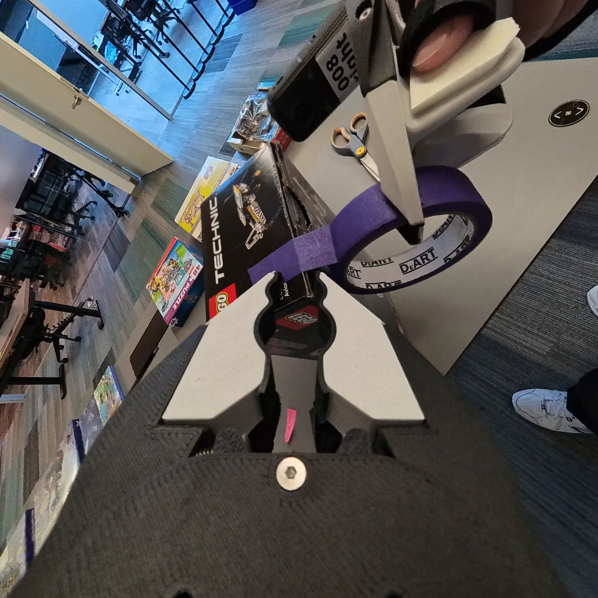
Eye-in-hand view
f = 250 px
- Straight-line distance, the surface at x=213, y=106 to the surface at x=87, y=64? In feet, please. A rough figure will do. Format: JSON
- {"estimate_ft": 8}
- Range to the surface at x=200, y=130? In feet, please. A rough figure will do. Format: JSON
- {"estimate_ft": 9}
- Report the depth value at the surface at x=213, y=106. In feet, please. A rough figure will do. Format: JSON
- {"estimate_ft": 9}
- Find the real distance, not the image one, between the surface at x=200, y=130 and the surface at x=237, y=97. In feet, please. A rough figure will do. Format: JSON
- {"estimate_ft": 2}
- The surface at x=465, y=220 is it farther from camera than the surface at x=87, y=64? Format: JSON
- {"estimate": false}
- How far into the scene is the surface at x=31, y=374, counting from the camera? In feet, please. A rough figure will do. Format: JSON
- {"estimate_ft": 13}
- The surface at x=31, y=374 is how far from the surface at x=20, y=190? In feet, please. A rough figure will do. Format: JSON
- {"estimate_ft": 10}
